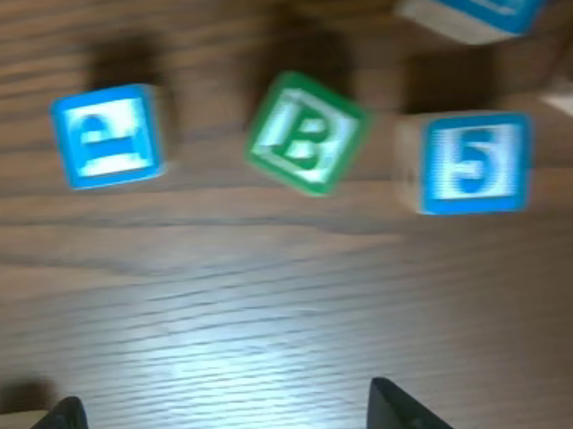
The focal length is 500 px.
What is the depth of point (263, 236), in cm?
19.6
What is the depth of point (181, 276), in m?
0.203
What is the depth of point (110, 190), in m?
0.195
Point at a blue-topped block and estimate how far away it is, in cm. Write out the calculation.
Pixel: (105, 127)
Edges: (58, 146), (157, 128)
Span in the image = √((157 − 58)² + (146 − 128)²) = 101 px
True span ≈ 3.3 cm
Distance from the camera = focal length × true span / span in the image = 500 × 3.3 / 101 = 16.3 cm
